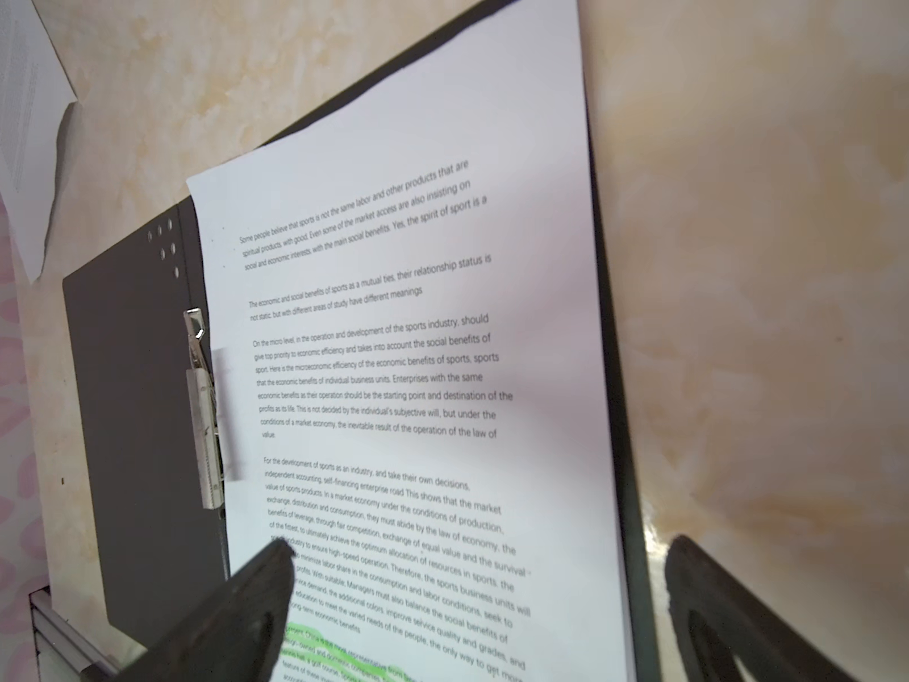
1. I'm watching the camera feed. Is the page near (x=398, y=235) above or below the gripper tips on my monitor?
above
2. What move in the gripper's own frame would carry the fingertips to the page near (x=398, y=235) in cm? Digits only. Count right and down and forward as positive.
[-2.9, -5.5, 9.0]
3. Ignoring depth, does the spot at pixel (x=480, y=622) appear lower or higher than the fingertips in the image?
lower
